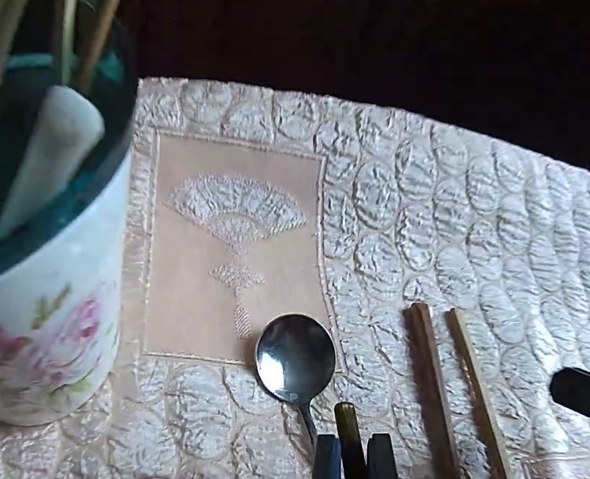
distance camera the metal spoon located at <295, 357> I'd say 0.21 metres.
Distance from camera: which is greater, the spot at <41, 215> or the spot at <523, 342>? It would be the spot at <523, 342>.
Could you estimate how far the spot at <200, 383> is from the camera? It's roughly 0.20 metres from the lens.
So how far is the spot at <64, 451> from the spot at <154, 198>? Estimated: 0.14 metres.
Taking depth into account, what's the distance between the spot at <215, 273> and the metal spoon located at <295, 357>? approx 0.06 metres
